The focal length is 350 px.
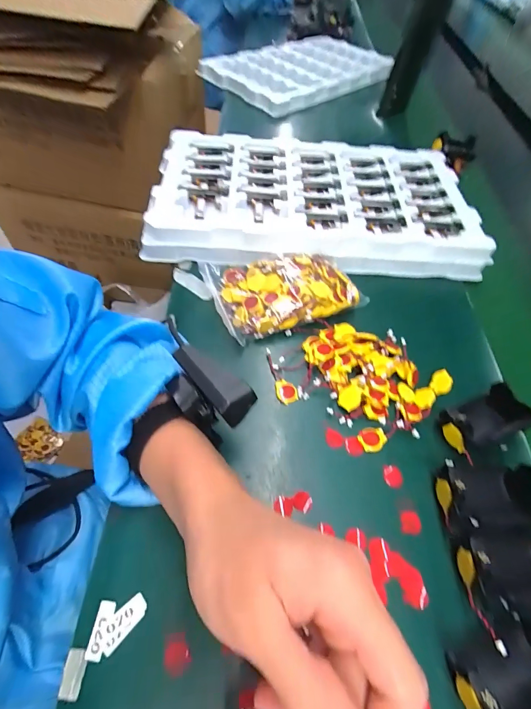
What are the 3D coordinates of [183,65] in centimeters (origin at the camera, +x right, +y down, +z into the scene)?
(-17.4, -60.9, 73.3)

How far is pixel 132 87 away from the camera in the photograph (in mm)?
602

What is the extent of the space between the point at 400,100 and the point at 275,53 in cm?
33.6

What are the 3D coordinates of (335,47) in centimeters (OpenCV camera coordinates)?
(16.9, -73.9, 83.8)

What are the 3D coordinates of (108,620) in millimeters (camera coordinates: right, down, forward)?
(-105, 179, 233)

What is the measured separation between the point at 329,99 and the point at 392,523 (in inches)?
30.91

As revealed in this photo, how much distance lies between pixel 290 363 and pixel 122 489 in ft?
0.624

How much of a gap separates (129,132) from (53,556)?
2.332 feet

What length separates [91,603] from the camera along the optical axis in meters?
0.240

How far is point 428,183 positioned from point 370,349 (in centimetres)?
30.9

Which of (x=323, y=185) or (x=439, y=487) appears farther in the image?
(x=323, y=185)

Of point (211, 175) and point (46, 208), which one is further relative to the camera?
point (46, 208)

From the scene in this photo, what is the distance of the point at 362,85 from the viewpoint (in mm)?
744

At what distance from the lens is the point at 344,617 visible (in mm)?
138

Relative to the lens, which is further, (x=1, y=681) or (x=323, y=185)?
(x=323, y=185)

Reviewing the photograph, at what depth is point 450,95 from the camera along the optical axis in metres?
1.262

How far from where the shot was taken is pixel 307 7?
991mm

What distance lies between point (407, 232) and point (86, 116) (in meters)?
0.618

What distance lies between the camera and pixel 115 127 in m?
0.664

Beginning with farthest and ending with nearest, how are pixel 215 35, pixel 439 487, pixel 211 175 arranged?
pixel 215 35, pixel 211 175, pixel 439 487

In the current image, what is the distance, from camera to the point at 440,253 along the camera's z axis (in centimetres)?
42.4

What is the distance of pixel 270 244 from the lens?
41.4 cm

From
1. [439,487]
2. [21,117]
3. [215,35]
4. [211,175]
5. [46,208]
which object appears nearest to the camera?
[439,487]
